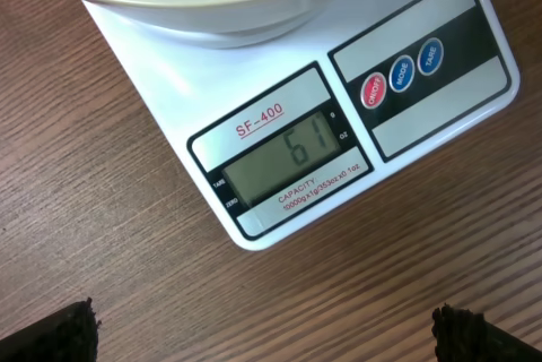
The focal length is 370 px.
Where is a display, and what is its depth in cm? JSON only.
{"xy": [305, 144], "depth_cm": 16.4}
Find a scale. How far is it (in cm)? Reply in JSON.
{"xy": [298, 114], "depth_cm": 16.1}
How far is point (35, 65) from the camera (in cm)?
17.9
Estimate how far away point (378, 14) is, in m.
0.155
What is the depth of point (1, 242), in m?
0.188
